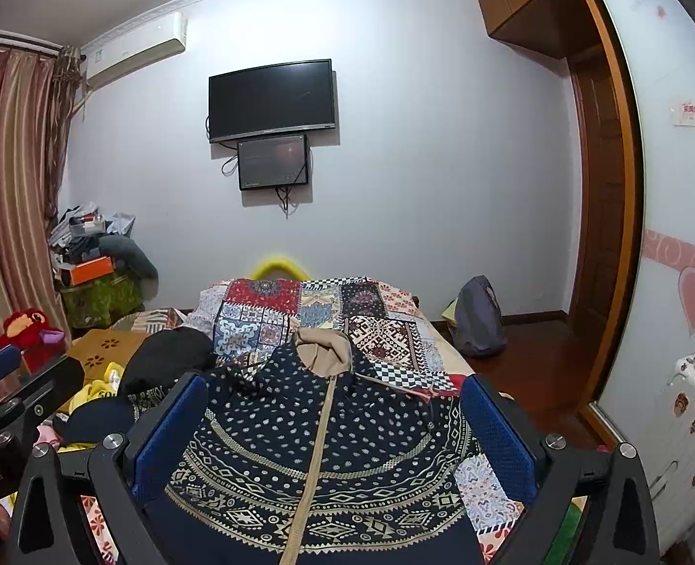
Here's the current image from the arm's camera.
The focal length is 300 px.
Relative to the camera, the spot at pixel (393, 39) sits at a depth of 1.383 m.
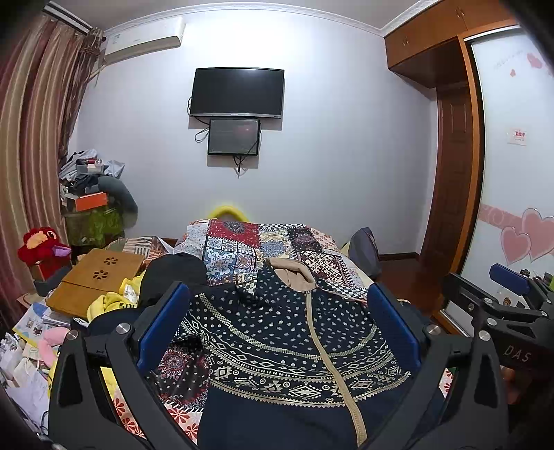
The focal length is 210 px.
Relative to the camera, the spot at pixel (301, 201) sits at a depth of 1.811 m.
